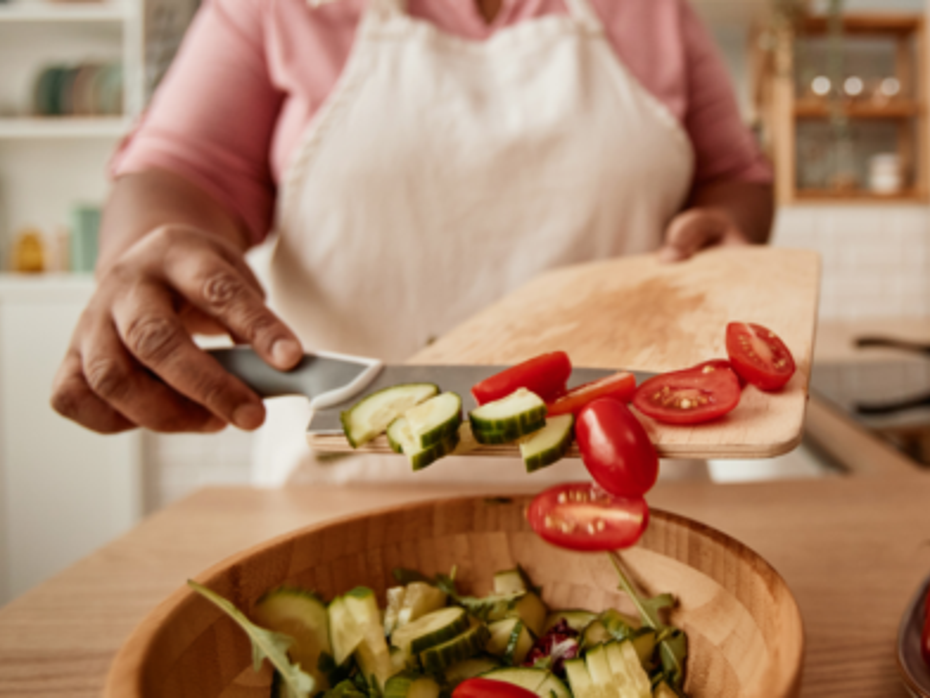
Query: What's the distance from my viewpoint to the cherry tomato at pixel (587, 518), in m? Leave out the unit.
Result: 0.414
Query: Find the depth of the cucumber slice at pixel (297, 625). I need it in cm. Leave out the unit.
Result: 39.9
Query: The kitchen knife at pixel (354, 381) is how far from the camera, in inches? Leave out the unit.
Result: 18.0
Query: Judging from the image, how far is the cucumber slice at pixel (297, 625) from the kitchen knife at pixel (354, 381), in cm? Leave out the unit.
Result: 11.4
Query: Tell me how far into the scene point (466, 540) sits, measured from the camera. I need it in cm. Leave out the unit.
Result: 45.0
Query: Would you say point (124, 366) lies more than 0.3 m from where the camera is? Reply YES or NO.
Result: YES.
